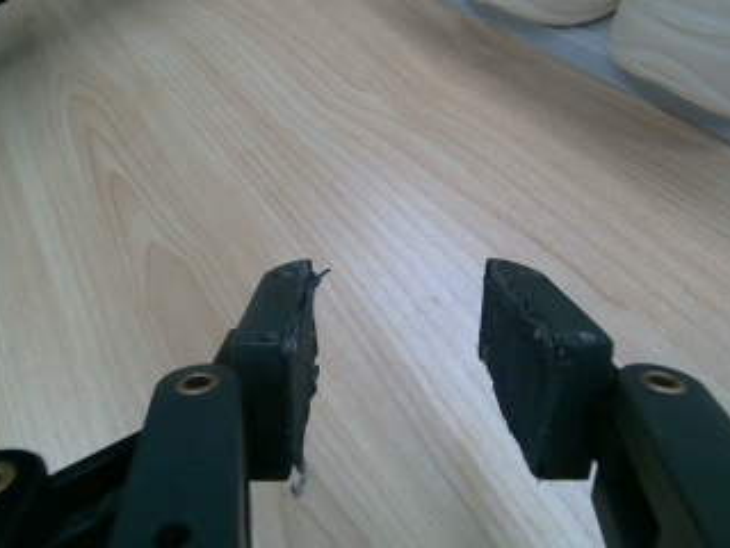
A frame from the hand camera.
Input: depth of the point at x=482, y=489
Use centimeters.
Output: 15.0
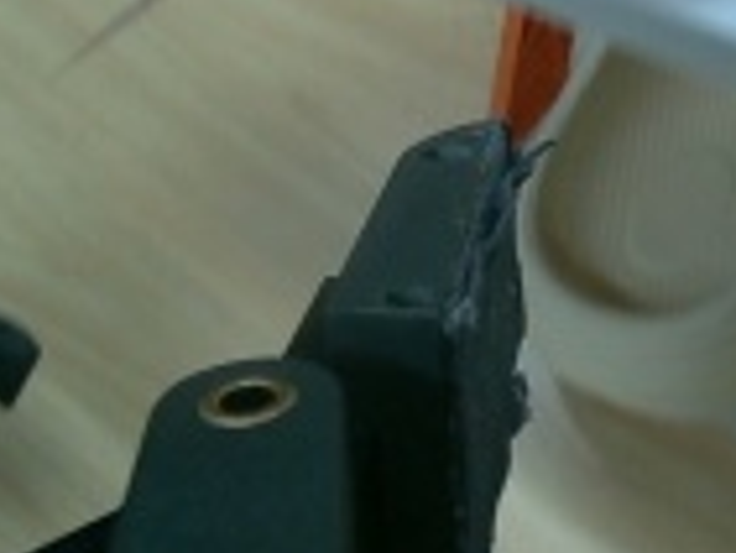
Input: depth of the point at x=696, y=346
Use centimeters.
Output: 25.2
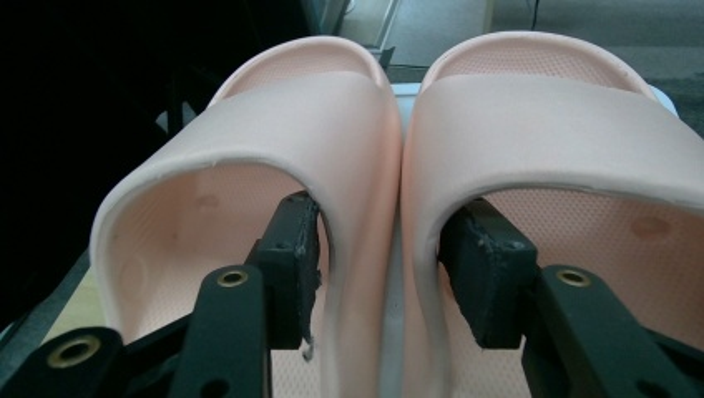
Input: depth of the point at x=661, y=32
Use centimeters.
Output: 129.7
